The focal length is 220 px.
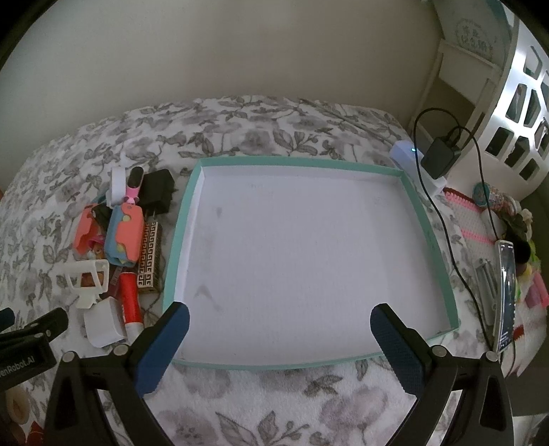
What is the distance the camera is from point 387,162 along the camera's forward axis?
33.2 centimetres

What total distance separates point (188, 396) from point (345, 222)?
0.822ft

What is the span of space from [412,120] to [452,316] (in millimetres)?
557

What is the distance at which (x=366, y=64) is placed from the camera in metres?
0.399

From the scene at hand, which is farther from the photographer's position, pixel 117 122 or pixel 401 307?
pixel 117 122

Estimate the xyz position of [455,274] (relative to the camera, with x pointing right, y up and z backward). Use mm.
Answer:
(250, -65, -218)

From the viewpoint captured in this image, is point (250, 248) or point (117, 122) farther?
point (117, 122)

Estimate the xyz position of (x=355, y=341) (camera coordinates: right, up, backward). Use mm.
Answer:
(77, -110, -174)

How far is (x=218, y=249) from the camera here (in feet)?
0.727

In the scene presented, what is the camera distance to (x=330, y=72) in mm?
430

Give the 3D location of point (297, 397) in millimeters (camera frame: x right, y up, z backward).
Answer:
(20, -150, -144)

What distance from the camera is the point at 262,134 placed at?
333 mm

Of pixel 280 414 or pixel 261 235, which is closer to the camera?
pixel 280 414

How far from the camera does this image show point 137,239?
0.196 metres

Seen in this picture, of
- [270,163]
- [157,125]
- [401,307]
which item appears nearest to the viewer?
[401,307]

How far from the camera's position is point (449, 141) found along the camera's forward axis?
0.234 m

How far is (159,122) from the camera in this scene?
376mm

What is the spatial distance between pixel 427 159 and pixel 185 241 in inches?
14.51

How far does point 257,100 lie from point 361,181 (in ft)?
0.979

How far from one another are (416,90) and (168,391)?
0.770m

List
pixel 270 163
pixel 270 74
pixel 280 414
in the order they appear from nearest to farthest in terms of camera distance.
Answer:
pixel 280 414 → pixel 270 163 → pixel 270 74

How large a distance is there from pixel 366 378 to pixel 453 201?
1.173 ft

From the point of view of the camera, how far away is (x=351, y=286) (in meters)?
0.206
